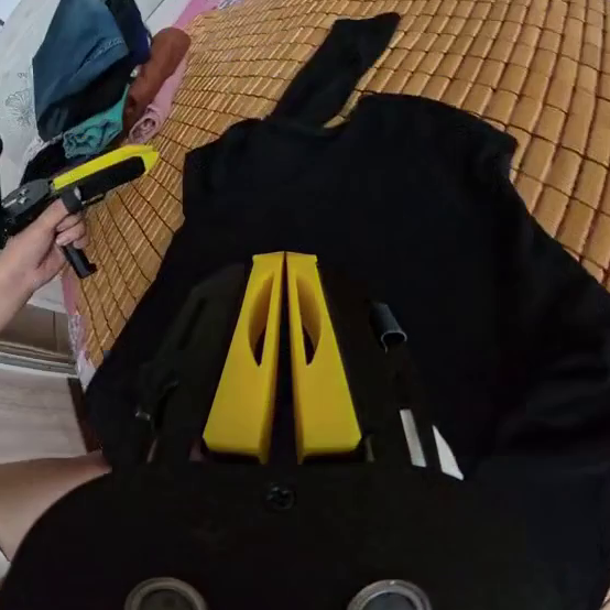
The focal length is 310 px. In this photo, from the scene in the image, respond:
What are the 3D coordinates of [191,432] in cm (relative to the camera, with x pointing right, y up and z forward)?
(-2.4, -2.8, 6.2)

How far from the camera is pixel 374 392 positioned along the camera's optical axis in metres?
0.07

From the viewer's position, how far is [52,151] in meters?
0.55

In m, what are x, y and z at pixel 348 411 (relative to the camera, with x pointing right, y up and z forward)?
(0.010, -0.024, 0.069)

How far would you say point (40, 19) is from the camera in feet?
1.57

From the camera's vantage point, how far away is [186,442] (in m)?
0.06

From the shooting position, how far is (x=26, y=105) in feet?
2.06

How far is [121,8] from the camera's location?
0.36m

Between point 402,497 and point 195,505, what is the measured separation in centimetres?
3.6

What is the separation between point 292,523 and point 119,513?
1.19 inches

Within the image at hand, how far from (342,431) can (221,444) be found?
26 mm

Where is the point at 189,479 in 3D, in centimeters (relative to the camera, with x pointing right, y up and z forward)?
(-2.0, -3.3, 5.0)

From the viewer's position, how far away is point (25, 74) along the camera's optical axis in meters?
0.56

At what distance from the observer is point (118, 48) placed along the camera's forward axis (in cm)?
36.3

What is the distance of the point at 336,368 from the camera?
77 millimetres
